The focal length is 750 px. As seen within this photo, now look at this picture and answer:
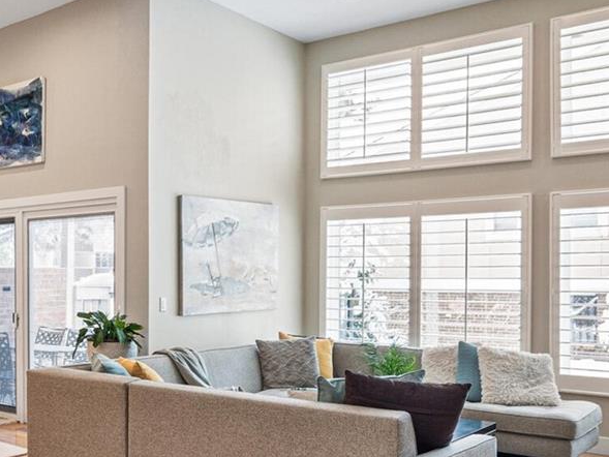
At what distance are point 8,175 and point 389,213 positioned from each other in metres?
3.48

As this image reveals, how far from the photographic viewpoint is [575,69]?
671 centimetres

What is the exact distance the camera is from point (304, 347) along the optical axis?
6405 millimetres

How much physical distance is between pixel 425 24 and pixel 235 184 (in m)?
2.22

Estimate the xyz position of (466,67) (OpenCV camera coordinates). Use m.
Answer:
(1.26, -1.33, 7.13)

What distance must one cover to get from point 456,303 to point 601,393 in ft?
4.08

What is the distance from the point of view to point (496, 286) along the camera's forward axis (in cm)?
682

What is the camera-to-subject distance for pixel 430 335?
23.0ft

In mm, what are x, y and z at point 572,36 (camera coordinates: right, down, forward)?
(1938, -1444, 6752)

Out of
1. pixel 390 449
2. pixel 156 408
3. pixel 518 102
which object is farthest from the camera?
pixel 518 102

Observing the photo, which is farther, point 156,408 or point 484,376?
point 484,376

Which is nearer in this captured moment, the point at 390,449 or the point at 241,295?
the point at 390,449

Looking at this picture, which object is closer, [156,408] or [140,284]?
[156,408]

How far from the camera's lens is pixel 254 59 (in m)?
7.09

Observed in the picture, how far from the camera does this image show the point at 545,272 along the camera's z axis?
668 centimetres

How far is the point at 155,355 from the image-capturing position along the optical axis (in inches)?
203

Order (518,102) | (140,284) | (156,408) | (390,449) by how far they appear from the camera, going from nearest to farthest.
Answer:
(390,449) < (156,408) < (140,284) < (518,102)

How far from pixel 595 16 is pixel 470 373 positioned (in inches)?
114

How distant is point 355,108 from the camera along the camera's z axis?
7631 millimetres

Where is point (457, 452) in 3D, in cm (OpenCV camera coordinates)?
(62, 97, 345)

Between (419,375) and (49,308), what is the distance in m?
3.11

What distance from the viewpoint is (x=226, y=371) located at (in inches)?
229

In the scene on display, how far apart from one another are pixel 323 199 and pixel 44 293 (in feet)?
9.40
